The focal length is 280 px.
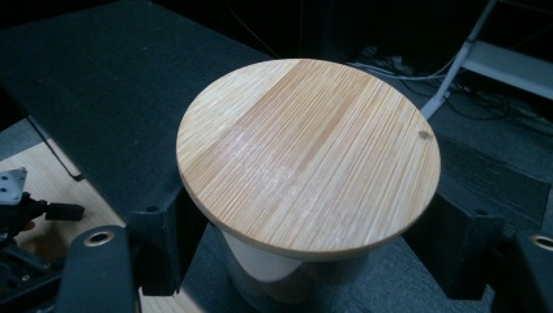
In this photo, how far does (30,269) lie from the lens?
0.927ft

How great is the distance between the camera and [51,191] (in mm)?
405

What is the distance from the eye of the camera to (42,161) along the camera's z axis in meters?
0.44

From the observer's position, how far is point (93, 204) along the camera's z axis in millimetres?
394

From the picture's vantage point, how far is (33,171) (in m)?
0.42

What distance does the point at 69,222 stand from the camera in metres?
0.38

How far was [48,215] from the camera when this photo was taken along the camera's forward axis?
1.167 ft

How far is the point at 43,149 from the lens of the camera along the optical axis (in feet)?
1.48
